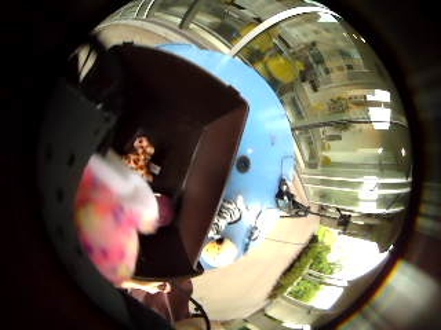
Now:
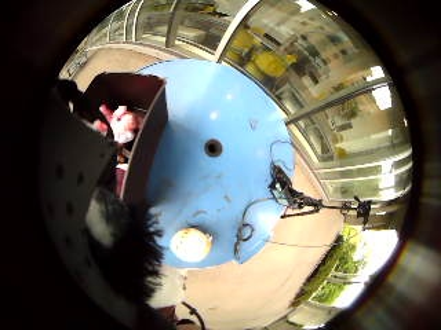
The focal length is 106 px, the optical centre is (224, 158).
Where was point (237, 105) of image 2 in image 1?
[262, 119]
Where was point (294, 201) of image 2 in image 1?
[294, 209]
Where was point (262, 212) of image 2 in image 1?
[268, 216]
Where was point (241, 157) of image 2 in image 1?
[261, 172]
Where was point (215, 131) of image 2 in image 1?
[246, 148]
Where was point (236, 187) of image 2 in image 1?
[255, 198]
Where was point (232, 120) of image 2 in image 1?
[258, 135]
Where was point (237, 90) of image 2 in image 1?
[263, 102]
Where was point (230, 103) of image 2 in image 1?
[257, 117]
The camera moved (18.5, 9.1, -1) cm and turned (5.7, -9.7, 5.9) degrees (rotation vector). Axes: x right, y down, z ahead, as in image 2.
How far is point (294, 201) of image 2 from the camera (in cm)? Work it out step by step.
Same point in image 1: (294, 209)
Lens distortion: too large to triangulate
Depth by eye ≈ 37.7 cm
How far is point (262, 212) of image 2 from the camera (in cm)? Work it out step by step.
Same point in image 1: (268, 216)
Lens distortion: too large to triangulate
Depth by eye ≈ 44.9 cm
